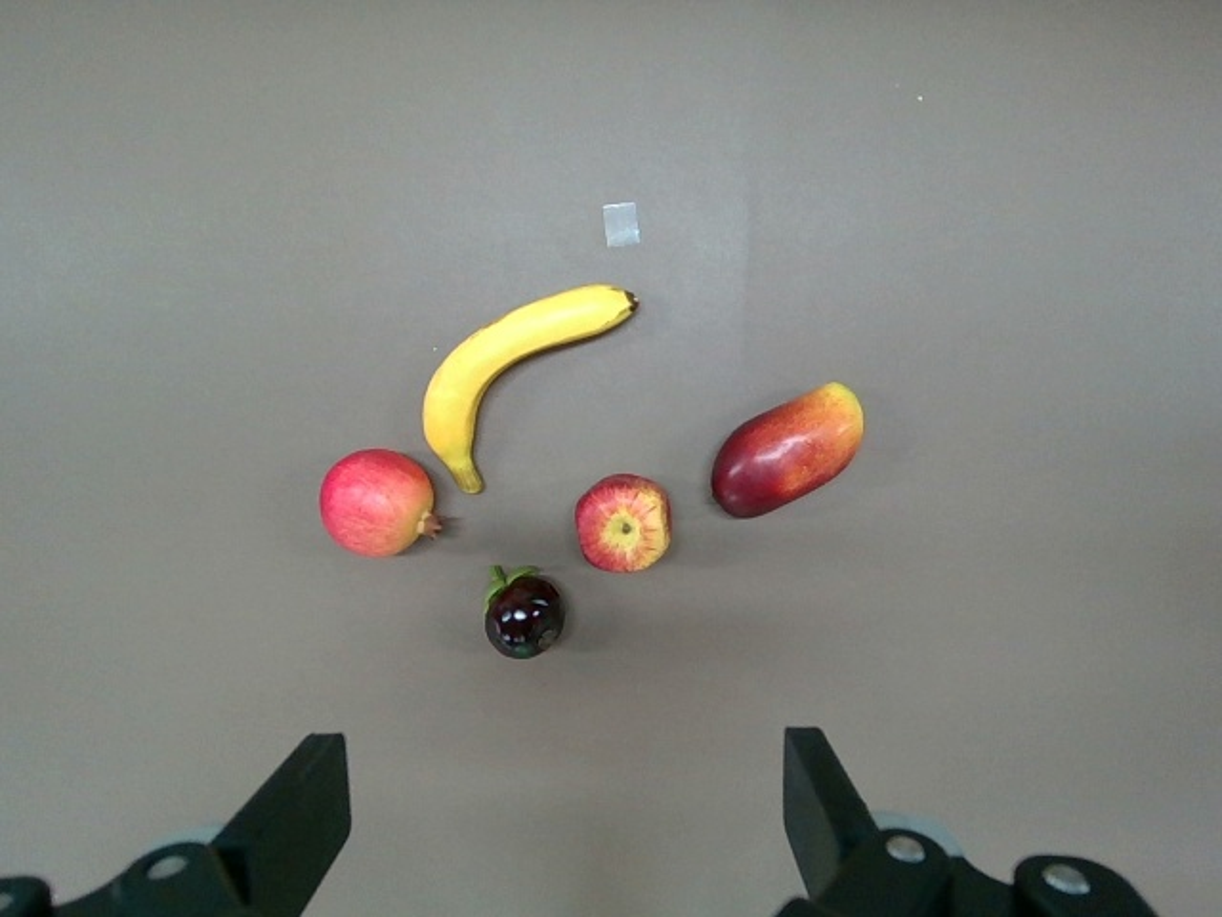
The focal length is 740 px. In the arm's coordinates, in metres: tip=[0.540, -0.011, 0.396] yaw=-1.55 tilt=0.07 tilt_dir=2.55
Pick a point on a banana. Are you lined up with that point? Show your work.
Banana: at (579, 314)
Where the gripper would land: (623, 480)
Offset right in the image ≈ -0.030 m
Offset up in the image ≈ 0.116 m
Image right, in the arm's axes = (cos(yaw), sin(yaw)) = (cos(-1.55), sin(-1.55)) = (0.021, -1.000)
Image up, in the arm's axes = (-sin(yaw), cos(yaw)) = (1.000, 0.021)
Move = offset right * image right + offset up * image up = -0.030 * (0.021, -1.000) + 0.116 * (1.000, 0.021) = (0.115, 0.032) m
New position = tip + move = (0.540, -0.011) + (0.115, 0.032) = (0.655, 0.021) m
Distance to move = sqrt(0.115^2 + 0.032^2) = 0.119 m
Lined up (within 0.02 m)? 0.119 >= 0.02, so no
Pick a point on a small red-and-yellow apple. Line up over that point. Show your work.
Small red-and-yellow apple: at (621, 514)
Where the gripper would land: (623, 480)
Offset right in the image ≈ -0.001 m
Offset up in the image ≈ -0.021 m
Image right, in the arm's axes = (cos(yaw), sin(yaw)) = (cos(-1.55), sin(-1.55)) = (0.021, -1.000)
Image up, in the arm's axes = (-sin(yaw), cos(yaw)) = (1.000, 0.021)
Move = offset right * image right + offset up * image up = -0.001 * (0.021, -1.000) + (-0.021) * (1.000, 0.021) = (-0.021, 0.001) m
New position = tip + move = (0.540, -0.011) + (-0.021, 0.001) = (0.519, -0.010) m
Distance to move = sqrt((-0.021)^2 + 0.001^2) = 0.021 m
Lined up before the move (within 0.02 m)? 0.021 >= 0.02, so no
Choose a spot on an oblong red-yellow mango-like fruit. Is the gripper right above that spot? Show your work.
Oblong red-yellow mango-like fruit: at (799, 444)
Where the gripper would land: (623, 480)
Offset right in the image ≈ 0.119 m
Offset up in the image ≈ 0.025 m
Image right, in the arm's axes = (cos(yaw), sin(yaw)) = (cos(-1.55), sin(-1.55)) = (0.021, -1.000)
Image up, in the arm's axes = (-sin(yaw), cos(yaw)) = (1.000, 0.021)
Move = offset right * image right + offset up * image up = 0.119 * (0.021, -1.000) + 0.025 * (1.000, 0.021) = (0.027, -0.118) m
New position = tip + move = (0.540, -0.011) + (0.027, -0.118) = (0.567, -0.129) m
Distance to move = sqrt(0.027^2 + (-0.118)^2) = 0.121 m
Lined up (within 0.02 m)? 0.121 >= 0.02, so no
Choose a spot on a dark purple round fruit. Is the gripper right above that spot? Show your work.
Dark purple round fruit: at (524, 612)
Where the gripper would land: (623, 480)
Offset right in the image ≈ -0.073 m
Offset up in the image ≈ -0.094 m
Image right, in the arm's axes = (cos(yaw), sin(yaw)) = (cos(-1.55), sin(-1.55)) = (0.021, -1.000)
Image up, in the arm's axes = (-sin(yaw), cos(yaw)) = (1.000, 0.021)
Move = offset right * image right + offset up * image up = -0.073 * (0.021, -1.000) + (-0.094) * (1.000, 0.021) = (-0.096, 0.071) m
New position = tip + move = (0.540, -0.011) + (-0.096, 0.071) = (0.444, 0.060) m
Distance to move = sqrt((-0.096)^2 + 0.071^2) = 0.119 m
Lined up (within 0.02 m)? 0.119 >= 0.02, so no
